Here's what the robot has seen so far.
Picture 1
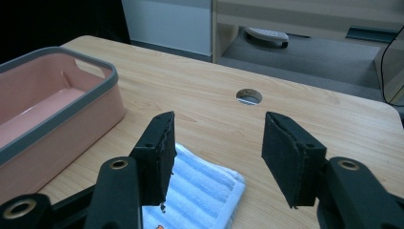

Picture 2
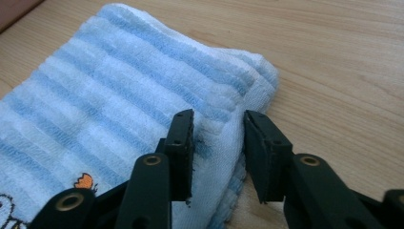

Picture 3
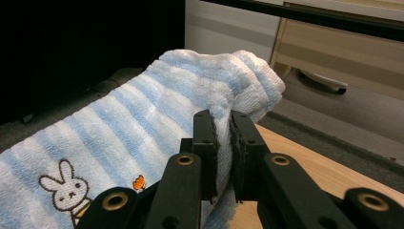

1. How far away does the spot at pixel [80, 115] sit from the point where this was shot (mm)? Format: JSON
{"value_mm": 133}
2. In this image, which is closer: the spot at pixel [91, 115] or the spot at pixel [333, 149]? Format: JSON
{"value": "spot at pixel [91, 115]"}
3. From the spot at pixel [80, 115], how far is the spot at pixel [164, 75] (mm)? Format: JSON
{"value_mm": 71}
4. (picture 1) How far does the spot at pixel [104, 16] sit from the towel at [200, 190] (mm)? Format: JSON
{"value_mm": 1495}
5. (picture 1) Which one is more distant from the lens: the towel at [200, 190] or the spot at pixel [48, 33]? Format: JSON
{"value": "spot at pixel [48, 33]"}
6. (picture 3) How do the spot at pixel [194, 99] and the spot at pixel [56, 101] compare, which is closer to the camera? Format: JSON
{"value": "spot at pixel [194, 99]"}
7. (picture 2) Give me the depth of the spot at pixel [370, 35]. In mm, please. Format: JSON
{"value_mm": 138}
